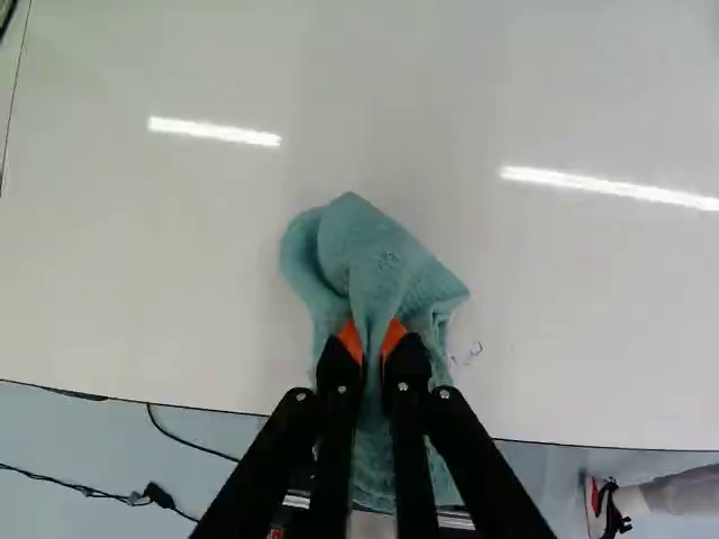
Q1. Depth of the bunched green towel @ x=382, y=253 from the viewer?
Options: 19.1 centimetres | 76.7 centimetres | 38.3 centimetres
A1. 19.1 centimetres

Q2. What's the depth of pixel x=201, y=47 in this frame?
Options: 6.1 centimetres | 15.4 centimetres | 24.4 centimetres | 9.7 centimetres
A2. 24.4 centimetres

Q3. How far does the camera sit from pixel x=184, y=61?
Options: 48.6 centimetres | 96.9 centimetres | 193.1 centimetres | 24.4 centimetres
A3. 24.4 centimetres

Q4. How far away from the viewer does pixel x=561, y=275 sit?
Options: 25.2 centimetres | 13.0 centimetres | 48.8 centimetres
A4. 25.2 centimetres

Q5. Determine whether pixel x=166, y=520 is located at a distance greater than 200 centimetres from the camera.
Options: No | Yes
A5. No

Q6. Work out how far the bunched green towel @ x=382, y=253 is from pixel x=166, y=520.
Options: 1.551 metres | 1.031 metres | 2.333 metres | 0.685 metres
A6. 1.551 metres

